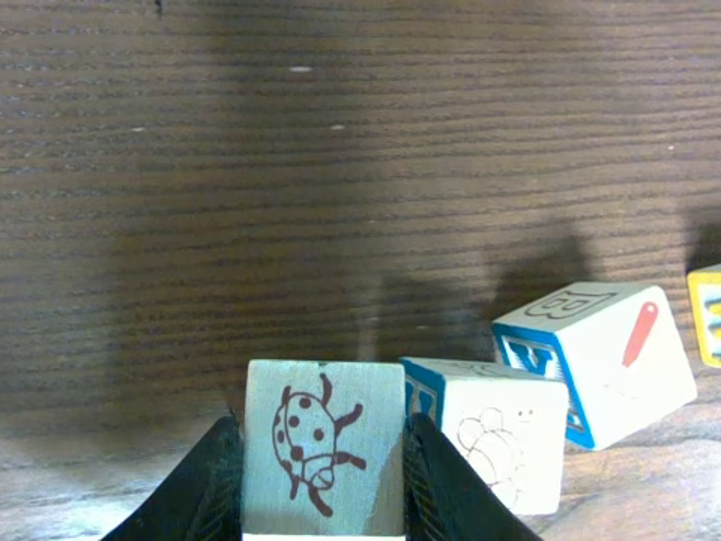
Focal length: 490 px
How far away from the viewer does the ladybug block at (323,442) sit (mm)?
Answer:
About 86 mm.
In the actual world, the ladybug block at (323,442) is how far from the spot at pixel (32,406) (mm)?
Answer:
About 75 mm.
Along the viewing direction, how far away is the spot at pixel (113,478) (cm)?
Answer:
About 11.4 cm.
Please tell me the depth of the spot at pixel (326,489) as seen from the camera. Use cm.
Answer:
About 8.5 cm.
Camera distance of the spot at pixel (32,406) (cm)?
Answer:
About 10.9 cm.
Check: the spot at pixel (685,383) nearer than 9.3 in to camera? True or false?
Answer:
True.
